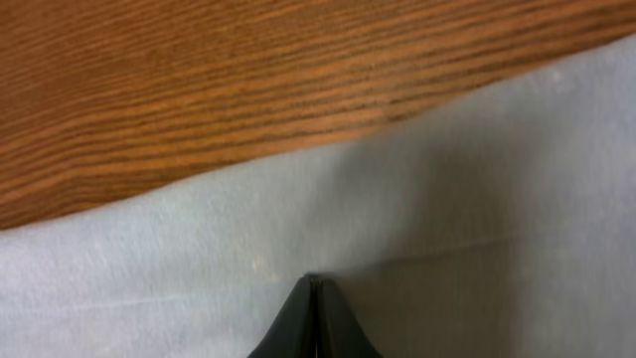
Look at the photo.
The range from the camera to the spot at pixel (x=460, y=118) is 93 millimeters.
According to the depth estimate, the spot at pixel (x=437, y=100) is 95 millimeters from the camera.
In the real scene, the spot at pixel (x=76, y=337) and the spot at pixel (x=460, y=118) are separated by 155 millimeters, point to point.
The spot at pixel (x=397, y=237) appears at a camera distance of 94 millimeters.
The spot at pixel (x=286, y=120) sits 106 millimeters from the camera.
